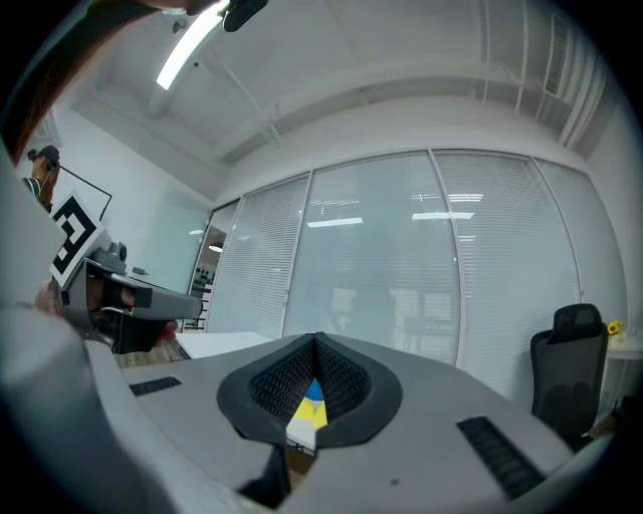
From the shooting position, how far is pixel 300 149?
64.50 inches

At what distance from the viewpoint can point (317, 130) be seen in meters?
1.66

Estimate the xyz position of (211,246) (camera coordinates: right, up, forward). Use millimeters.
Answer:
(-1756, 176, 2202)

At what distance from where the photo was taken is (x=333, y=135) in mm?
1487

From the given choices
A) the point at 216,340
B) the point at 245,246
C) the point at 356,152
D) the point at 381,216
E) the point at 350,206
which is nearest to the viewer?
the point at 216,340

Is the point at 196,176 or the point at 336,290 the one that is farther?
the point at 196,176

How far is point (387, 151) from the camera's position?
1.08 m

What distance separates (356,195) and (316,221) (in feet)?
1.20

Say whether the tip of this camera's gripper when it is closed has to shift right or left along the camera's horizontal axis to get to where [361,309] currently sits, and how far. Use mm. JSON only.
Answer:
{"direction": "right", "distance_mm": 258}

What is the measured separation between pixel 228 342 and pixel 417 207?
143.3 centimetres

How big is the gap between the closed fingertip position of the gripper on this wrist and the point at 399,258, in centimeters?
87.4

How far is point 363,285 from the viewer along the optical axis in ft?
2.88

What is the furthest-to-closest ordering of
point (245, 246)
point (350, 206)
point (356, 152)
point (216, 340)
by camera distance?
point (245, 246), point (356, 152), point (350, 206), point (216, 340)

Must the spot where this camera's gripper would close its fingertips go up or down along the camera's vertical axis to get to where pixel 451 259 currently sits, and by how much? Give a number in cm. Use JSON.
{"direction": "up", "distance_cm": 3.9}

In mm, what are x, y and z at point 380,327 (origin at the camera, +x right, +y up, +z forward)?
(345, -393, 764)

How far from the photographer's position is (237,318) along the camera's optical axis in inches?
48.02

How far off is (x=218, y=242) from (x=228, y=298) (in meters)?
1.23

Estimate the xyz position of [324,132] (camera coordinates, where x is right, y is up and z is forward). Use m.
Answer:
(0.074, 1.567, 1.581)

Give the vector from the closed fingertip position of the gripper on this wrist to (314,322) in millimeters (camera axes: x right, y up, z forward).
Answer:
(-13, -371, 826)

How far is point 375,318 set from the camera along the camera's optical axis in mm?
791

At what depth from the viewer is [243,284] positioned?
51.92 inches

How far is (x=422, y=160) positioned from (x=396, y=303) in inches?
44.01

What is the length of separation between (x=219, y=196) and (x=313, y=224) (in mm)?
2134

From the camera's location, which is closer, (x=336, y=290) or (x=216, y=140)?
(x=336, y=290)

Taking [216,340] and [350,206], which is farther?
[350,206]

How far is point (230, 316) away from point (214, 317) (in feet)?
0.99

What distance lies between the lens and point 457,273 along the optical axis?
659 mm
